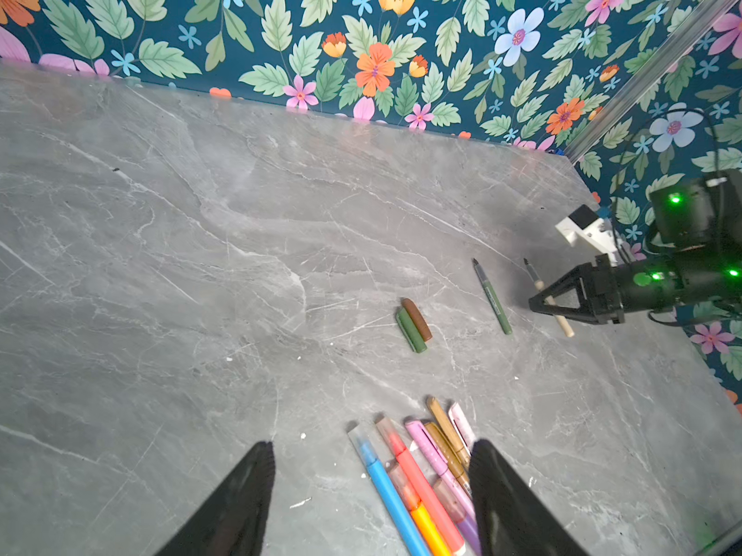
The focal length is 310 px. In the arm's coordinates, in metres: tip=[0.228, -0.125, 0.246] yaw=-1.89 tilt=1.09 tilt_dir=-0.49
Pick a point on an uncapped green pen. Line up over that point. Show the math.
Uncapped green pen: at (493, 299)
Spot straight below the gripper: (288, 494)
Offset right in the picture ≈ 0.263 m
Offset up in the picture ≈ 0.232 m
Picture right, in the arm's axes = (cos(yaw), sin(yaw)) = (cos(-1.89), sin(-1.89)) = (-0.314, -0.949)
Picture up, in the arm's axes = (-sin(yaw), cos(yaw)) = (0.949, -0.314)
Move = offset right × picture right + offset up × picture up = 0.263 × (-0.314, -0.949) + 0.232 × (0.949, -0.314) = (0.138, -0.322) m
New position = tip + move = (0.228, -0.125) + (0.138, -0.322) = (0.366, -0.447) m
Distance to move = √(0.138² + (-0.322)²) = 0.350 m
Lined up already (within 0.02 m)? 0.350 ≥ 0.02, so no
